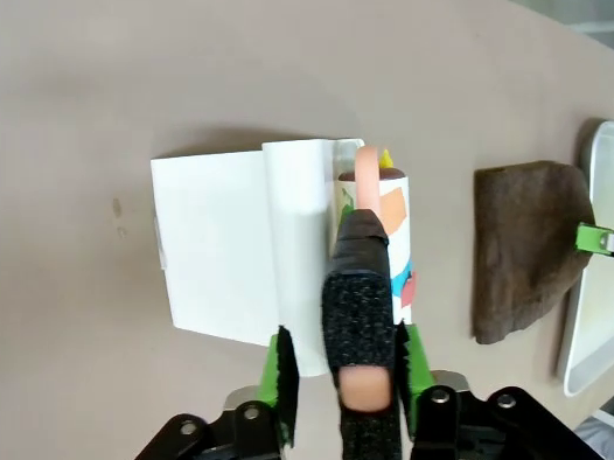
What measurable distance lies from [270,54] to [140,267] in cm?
15.2

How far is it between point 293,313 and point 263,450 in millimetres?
98

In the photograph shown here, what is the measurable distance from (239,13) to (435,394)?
0.233 metres

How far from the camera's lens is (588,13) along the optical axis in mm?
1489

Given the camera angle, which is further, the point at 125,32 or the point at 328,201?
the point at 125,32

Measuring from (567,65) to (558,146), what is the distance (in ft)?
0.311

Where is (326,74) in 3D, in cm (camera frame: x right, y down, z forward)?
(1.2, -10.3, 26.6)

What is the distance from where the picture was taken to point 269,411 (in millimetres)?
102

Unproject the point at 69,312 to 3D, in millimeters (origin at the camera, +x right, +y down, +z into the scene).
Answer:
(-144, 48, 225)

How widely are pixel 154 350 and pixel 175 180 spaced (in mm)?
111

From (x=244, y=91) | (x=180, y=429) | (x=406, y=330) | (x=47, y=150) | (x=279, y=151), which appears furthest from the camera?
(x=244, y=91)

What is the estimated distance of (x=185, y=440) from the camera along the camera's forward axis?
92 mm

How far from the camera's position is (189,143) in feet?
0.782

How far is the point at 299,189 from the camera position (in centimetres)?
17.3

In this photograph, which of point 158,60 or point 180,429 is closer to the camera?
point 180,429

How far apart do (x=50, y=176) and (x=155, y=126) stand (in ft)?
0.221

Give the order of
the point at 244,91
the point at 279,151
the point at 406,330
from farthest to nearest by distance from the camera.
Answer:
the point at 244,91 → the point at 279,151 → the point at 406,330

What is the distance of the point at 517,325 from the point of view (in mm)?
378

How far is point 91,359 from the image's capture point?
0.769ft

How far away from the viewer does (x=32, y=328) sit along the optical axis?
0.706 ft

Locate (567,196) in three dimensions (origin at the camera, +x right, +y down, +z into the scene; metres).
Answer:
(0.258, -0.035, 0.363)

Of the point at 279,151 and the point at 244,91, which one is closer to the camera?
the point at 279,151

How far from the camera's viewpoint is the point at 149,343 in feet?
0.820
